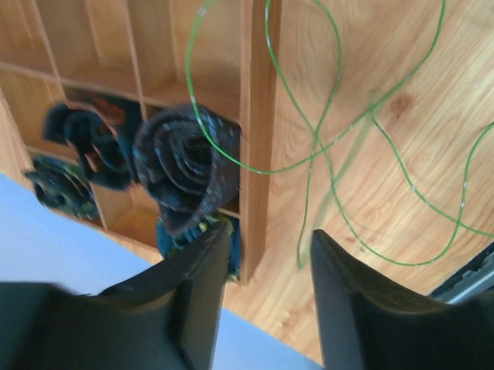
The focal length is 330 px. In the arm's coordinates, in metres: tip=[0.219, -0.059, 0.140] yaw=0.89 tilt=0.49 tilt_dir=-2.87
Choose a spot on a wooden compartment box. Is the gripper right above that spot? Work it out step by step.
Wooden compartment box: at (99, 46)
Spot straight below the gripper: (342, 123)
Offset right in the picture ≈ -0.219 m
Offset up in the picture ≈ 0.036 m
Picture right, in the arm's axes = (cos(yaw), sin(yaw)) = (cos(0.89), sin(0.89)) = (0.629, 0.777)
Picture up, in the arm's axes = (-sin(yaw), cos(yaw)) = (-0.777, 0.629)
Move = offset right × picture right + offset up × picture up = -0.219 × (0.629, 0.777) + 0.036 × (-0.777, 0.629) = (-0.166, -0.148) m
Target = tip + move = (0.219, -0.059) + (-0.166, -0.148) = (0.053, -0.207) m
Length of the move = √((-0.166)² + (-0.148)²) = 0.222 m
Lined up (within 0.02 m)? 0.222 ≥ 0.02, so no
